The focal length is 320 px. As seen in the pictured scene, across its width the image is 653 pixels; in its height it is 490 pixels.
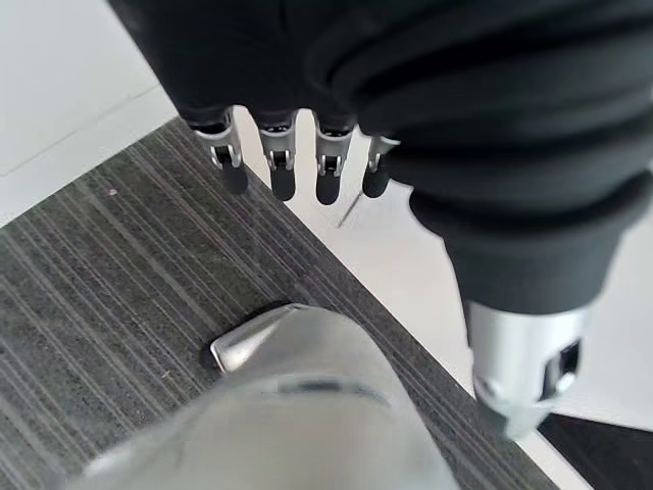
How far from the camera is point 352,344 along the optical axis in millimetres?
239

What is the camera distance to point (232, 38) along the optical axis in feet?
0.229

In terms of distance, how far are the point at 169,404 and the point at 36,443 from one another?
0.200 meters

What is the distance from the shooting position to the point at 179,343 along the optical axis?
1.817 feet

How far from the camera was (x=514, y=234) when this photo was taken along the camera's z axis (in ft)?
0.217

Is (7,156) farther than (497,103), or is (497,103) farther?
(7,156)

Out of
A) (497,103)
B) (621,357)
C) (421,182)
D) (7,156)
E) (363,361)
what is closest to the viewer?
(497,103)

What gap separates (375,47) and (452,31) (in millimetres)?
14

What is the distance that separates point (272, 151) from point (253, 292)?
0.456 metres

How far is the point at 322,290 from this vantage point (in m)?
0.613

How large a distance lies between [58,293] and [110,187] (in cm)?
20.7

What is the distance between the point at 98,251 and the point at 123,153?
0.194 m

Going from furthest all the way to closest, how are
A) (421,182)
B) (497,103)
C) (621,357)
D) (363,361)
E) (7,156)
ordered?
(7,156)
(621,357)
(363,361)
(421,182)
(497,103)

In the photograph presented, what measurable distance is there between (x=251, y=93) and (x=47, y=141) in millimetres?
612

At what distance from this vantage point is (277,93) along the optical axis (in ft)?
0.280

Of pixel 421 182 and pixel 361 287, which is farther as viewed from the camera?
pixel 361 287

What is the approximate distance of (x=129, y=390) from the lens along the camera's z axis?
1.724 ft

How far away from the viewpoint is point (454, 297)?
524 mm

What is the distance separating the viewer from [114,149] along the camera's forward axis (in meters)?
0.599

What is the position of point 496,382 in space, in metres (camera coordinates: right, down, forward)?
(0.044, 0.033, 0.088)

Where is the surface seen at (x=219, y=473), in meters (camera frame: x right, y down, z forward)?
(-0.052, 0.095, 0.145)

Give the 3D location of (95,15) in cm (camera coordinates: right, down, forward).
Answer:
(-30.7, -31.8, 40.6)

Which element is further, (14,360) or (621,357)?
(14,360)
